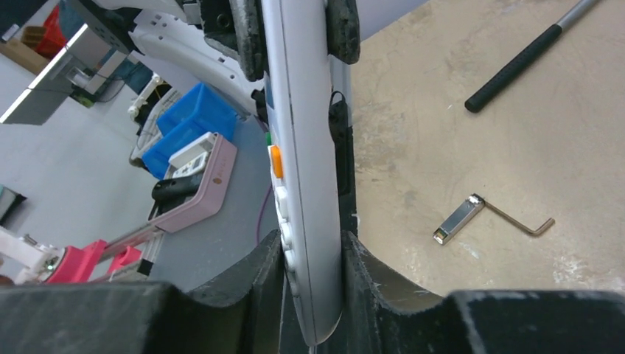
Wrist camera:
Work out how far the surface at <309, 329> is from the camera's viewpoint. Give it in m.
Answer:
Roughly 0.12 m from the viewpoint.
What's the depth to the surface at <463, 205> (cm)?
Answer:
It's about 31 cm away.
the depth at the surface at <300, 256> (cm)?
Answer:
It's about 11 cm away.
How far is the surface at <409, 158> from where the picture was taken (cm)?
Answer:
It's roughly 40 cm from the lens.
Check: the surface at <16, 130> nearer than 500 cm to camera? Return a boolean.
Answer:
True
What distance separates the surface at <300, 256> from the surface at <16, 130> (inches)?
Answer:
Just about 106 in.
